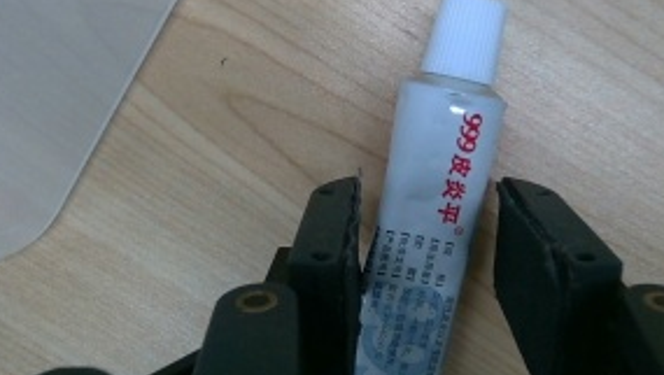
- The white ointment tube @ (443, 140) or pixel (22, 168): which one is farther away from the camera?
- Pixel (22, 168).
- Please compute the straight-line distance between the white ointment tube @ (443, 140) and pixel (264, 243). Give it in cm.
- About 5.7 cm.
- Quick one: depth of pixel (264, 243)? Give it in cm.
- It's about 12.4 cm away.
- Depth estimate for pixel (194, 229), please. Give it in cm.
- Roughly 12.6 cm.
